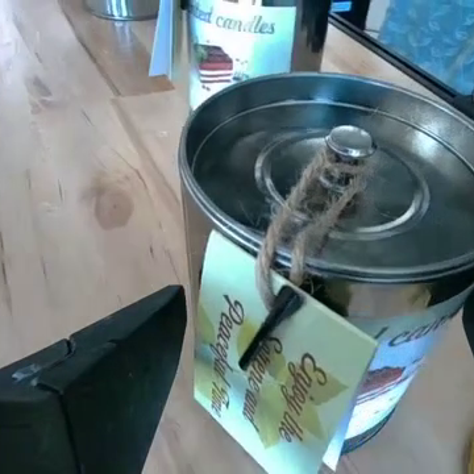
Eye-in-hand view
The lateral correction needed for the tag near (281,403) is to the left.
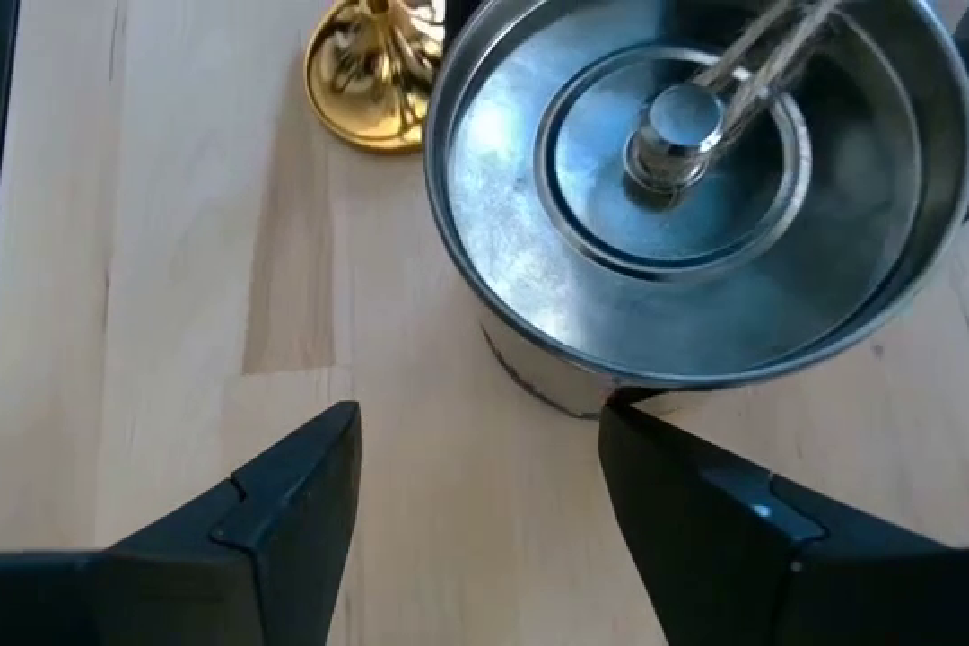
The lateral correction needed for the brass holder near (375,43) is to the left.
